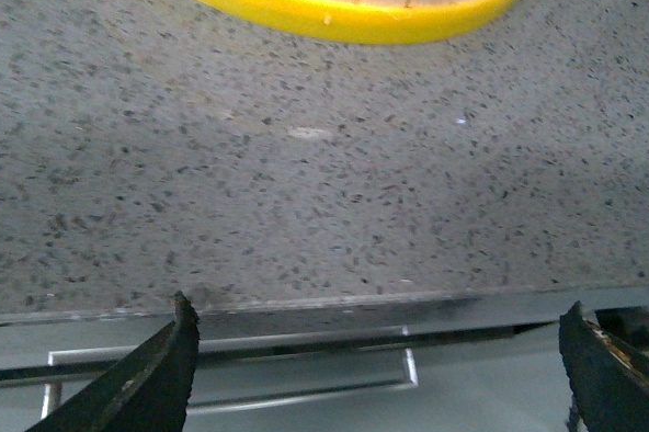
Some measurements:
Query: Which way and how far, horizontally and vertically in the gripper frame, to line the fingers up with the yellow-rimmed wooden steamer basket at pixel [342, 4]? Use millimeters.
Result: The sideways and vertical offset from the gripper's axis to the yellow-rimmed wooden steamer basket at pixel [342, 4] is 7 mm to the left and 64 mm up.
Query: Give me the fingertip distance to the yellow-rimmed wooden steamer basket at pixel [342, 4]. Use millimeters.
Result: About 104 mm from the yellow-rimmed wooden steamer basket at pixel [342, 4].
